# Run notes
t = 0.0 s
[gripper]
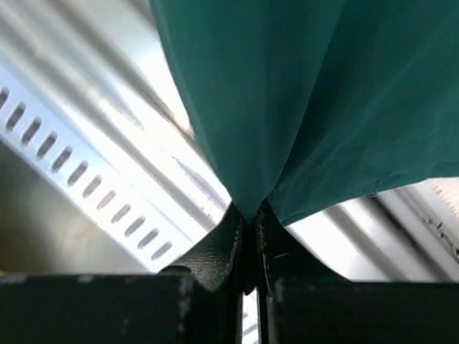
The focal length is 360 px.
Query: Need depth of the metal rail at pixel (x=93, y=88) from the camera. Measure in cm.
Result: About 20.2 cm
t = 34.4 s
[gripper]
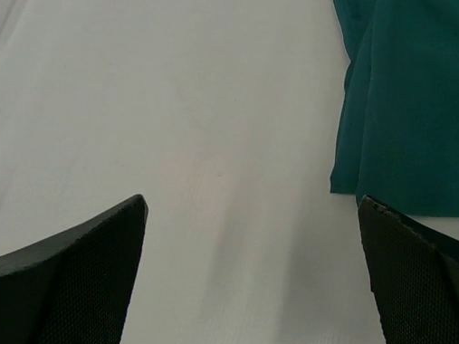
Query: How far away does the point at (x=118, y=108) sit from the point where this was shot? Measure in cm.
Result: About 43.8 cm
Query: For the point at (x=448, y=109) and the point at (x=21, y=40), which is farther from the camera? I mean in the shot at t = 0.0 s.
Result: The point at (x=21, y=40)
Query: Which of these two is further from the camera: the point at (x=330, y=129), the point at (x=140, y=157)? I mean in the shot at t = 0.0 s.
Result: The point at (x=140, y=157)
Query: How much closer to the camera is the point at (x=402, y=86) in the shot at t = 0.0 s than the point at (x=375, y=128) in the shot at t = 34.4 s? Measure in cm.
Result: 7.1 cm
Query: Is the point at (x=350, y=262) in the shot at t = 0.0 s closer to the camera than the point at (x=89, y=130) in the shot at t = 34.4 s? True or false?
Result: True
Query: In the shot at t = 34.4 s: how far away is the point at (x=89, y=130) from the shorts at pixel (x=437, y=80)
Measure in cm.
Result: About 37.3 cm
